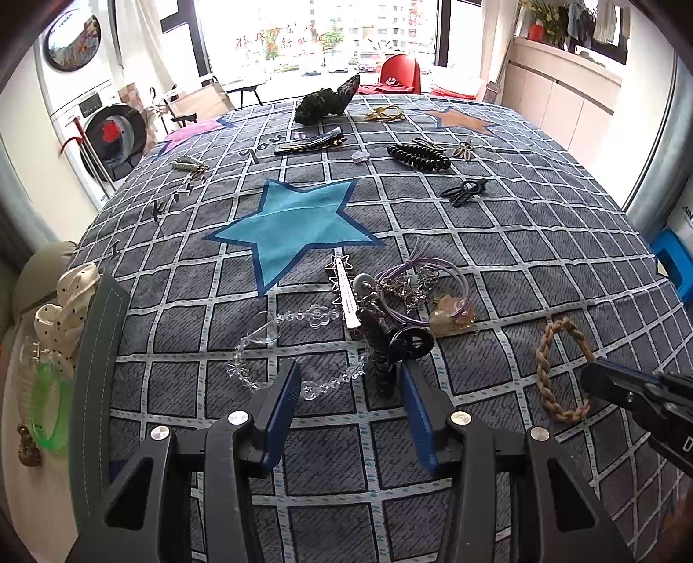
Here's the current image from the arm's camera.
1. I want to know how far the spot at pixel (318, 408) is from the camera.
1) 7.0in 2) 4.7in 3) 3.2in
2) 4.7in
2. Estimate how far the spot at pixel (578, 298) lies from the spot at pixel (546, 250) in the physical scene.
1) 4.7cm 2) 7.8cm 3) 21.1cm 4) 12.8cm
1) 4.7cm
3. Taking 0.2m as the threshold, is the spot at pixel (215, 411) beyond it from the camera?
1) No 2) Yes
1) No
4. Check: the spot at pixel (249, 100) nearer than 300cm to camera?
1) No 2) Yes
2) Yes
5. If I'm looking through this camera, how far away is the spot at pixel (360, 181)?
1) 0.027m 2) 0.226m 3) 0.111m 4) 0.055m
2) 0.226m
